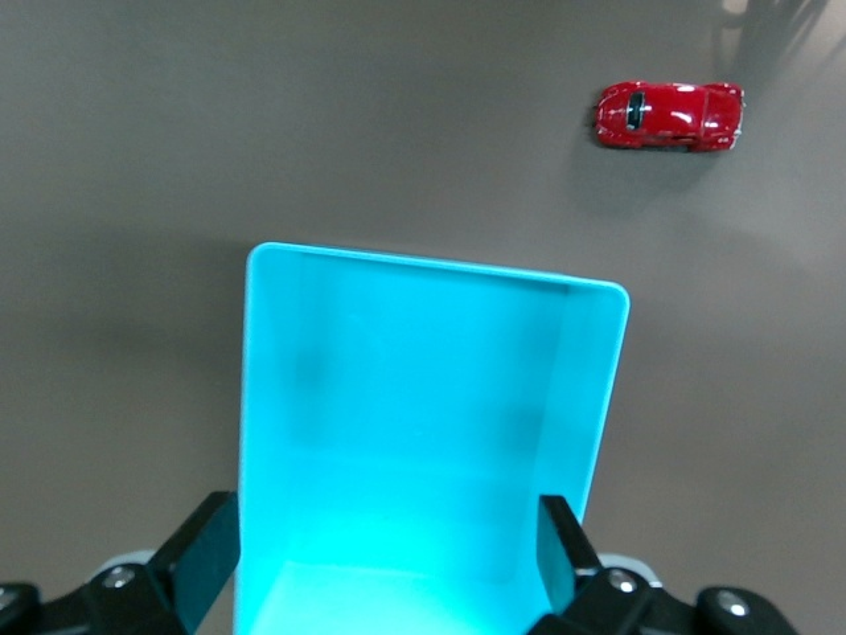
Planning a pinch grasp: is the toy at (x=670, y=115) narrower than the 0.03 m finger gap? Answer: No
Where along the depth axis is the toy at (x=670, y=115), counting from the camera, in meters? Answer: About 0.357 m
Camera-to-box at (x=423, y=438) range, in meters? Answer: About 0.451 m
